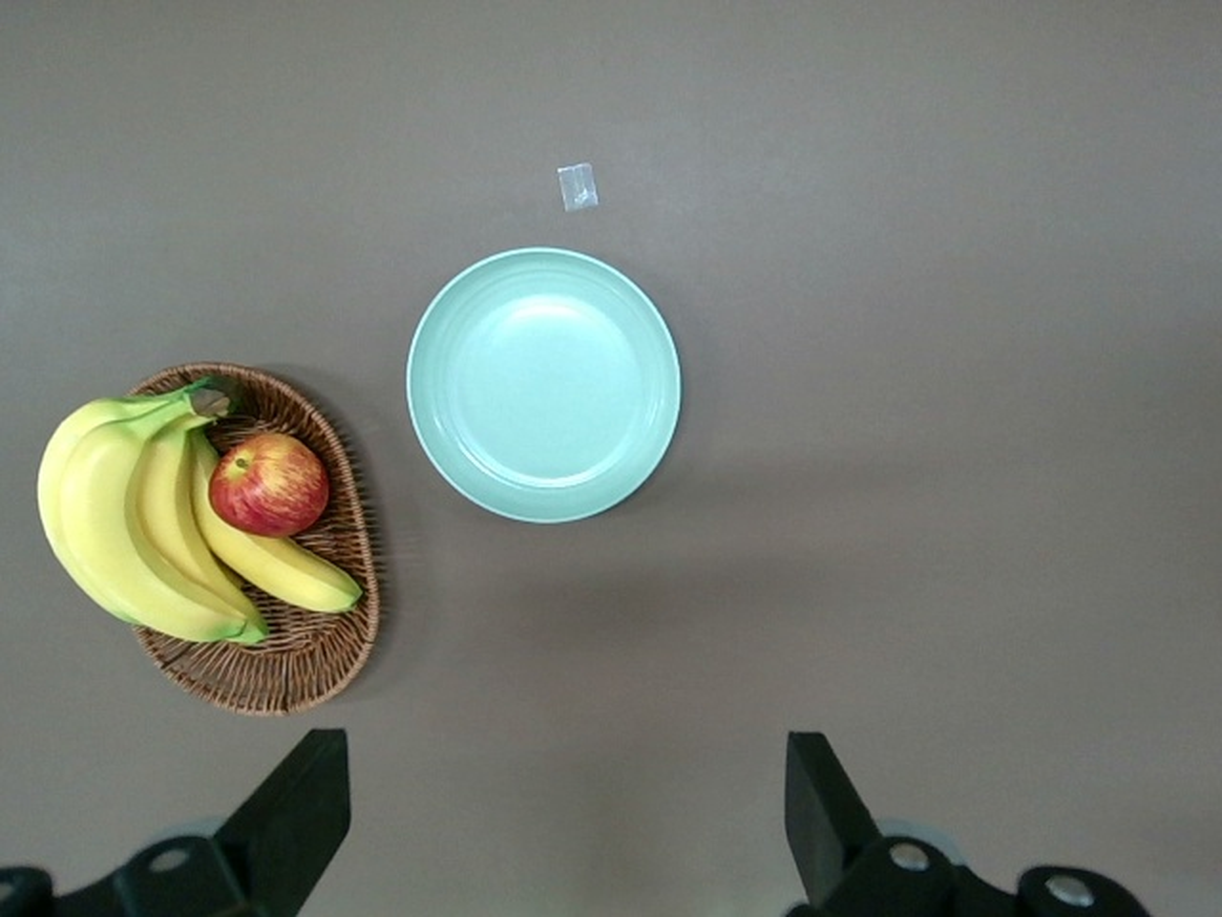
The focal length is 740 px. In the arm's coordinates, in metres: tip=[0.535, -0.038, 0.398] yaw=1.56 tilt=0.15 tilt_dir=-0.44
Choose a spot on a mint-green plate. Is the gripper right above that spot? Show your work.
Mint-green plate: at (545, 383)
Going straight down, the gripper lands at: (635, 433)
Gap right in the image ≈ -0.066 m
Gap up in the image ≈ 0.038 m
Image right, in the arm's axes = (cos(yaw), sin(yaw)) = (cos(1.56), sin(1.56)) = (0.011, 1.000)
Image up, in the arm's axes = (-sin(yaw), cos(yaw)) = (-1.000, 0.011)
Move = gap right × image right + gap up × image up = -0.066 × (0.011, 1.000) + 0.038 × (-1.000, 0.011) = (-0.039, -0.066) m
Target = tip + move = (0.535, -0.038) + (-0.039, -0.066) = (0.496, -0.104) m
Distance to move = √((-0.039)² + (-0.066)²) = 0.077 m
Lined up (within 0.02 m)? 0.077 ≥ 0.02, so no
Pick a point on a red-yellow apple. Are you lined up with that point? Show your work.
Red-yellow apple: at (268, 486)
Going straight down, the gripper lands at: (635, 433)
Gap right in the image ≈ -0.251 m
Gap up in the image ≈ -0.024 m
Image right, in the arm's axes = (cos(yaw), sin(yaw)) = (cos(1.56), sin(1.56)) = (0.011, 1.000)
Image up, in the arm's axes = (-sin(yaw), cos(yaw)) = (-1.000, 0.011)
Move = gap right × image right + gap up × image up = -0.251 × (0.011, 1.000) + (-0.024) × (-1.000, 0.011) = (0.021, -0.251) m
Target = tip + move = (0.535, -0.038) + (0.021, -0.251) = (0.556, -0.289) m
Distance to move = √(0.021² + (-0.251)²) = 0.252 m
Lined up (within 0.02 m)? 0.252 ≥ 0.02, so no
